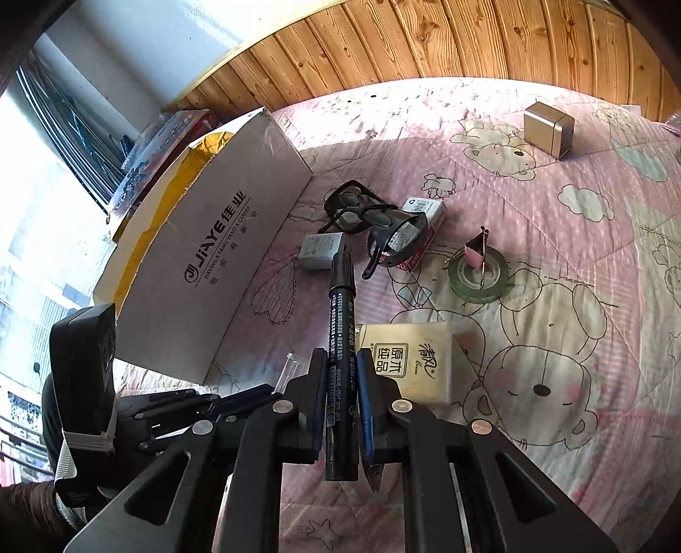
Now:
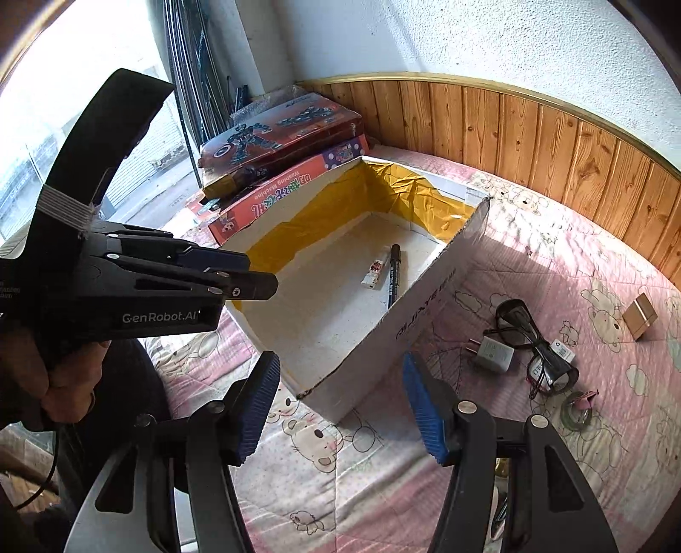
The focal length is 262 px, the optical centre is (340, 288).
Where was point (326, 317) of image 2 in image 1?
hidden
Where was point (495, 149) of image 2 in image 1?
[331, 68]
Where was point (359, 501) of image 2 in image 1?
hidden
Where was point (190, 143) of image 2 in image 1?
[103, 206]
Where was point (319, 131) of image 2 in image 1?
[178, 142]
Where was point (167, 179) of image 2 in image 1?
hidden
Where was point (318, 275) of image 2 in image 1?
hidden
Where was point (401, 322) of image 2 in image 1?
[181, 265]
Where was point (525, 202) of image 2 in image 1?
[373, 96]
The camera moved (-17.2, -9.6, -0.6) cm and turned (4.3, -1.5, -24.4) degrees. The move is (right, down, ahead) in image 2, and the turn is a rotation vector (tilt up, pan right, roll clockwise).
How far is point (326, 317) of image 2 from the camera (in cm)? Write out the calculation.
In image 1: hidden, so can't triangulate
Depth ≈ 34.8 cm
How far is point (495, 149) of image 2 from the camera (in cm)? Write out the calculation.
In image 1: (331, 68)
Lens distortion: too large to triangulate
Depth ≈ 46.7 cm
